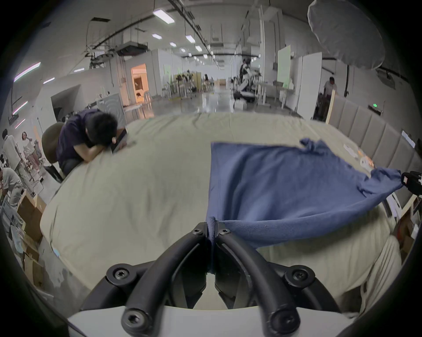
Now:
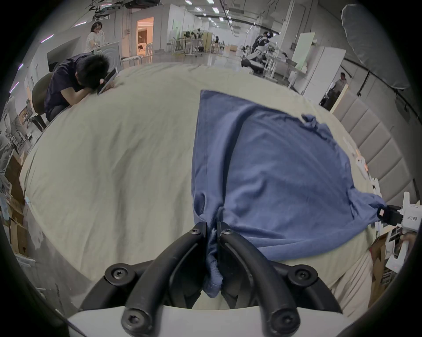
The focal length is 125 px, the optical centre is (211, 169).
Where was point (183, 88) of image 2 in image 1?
[194, 146]
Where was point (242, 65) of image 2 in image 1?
[235, 98]
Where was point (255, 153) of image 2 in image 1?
[269, 201]
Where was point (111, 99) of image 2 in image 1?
[130, 161]
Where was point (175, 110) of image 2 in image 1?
[195, 172]
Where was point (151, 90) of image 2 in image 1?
[166, 151]
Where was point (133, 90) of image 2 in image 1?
[149, 151]
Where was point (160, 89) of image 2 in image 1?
[174, 149]
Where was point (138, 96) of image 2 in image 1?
[156, 159]
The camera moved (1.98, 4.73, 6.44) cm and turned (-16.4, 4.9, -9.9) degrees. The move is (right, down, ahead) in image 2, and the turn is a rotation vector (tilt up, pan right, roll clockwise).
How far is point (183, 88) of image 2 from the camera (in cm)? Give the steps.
Same point in image 1: (194, 146)
Lens distortion: too large to triangulate
Depth ~ 38.3 cm
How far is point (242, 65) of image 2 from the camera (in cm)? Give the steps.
Same point in image 1: (235, 98)
Lens distortion: too large to triangulate
Depth ~ 281.1 cm
